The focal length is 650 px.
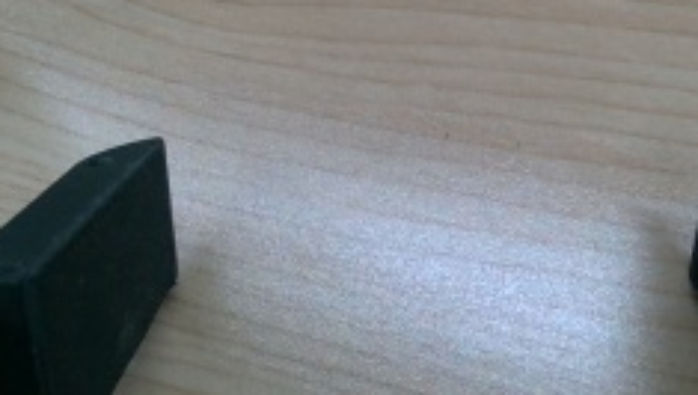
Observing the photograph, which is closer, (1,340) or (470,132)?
(1,340)

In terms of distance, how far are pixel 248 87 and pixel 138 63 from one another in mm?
24

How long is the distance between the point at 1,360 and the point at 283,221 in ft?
0.207

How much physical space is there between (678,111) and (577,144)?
0.023 meters

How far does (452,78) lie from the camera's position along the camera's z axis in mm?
133

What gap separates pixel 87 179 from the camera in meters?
0.081

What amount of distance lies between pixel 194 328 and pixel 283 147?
0.038 meters

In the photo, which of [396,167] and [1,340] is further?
[396,167]

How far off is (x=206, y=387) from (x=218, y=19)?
7.7 centimetres

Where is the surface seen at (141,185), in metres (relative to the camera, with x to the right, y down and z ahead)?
(-0.027, -0.002, 0.085)

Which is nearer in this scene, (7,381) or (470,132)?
(7,381)

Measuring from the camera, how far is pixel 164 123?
132 mm

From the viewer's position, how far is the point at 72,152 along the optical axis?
13.0 centimetres

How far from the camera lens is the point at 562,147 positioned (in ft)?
0.415

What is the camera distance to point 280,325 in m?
0.117

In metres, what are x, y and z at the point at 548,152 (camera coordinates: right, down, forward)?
(0.039, -0.009, 0.126)

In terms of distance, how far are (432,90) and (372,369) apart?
0.185ft

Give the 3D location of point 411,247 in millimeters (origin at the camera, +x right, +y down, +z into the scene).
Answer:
(12, 9, 121)

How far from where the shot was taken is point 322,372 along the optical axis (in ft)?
0.372

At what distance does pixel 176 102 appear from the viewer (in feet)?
0.437

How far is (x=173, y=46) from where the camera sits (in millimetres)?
139
